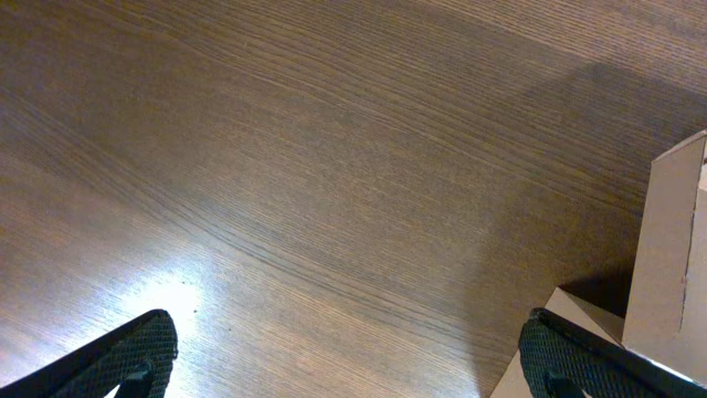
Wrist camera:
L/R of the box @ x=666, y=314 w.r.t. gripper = Right.
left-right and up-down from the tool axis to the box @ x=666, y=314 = Right: 0.166 metres, down: 0.065 metres.
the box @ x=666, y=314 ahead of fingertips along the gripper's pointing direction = 0.072 metres.
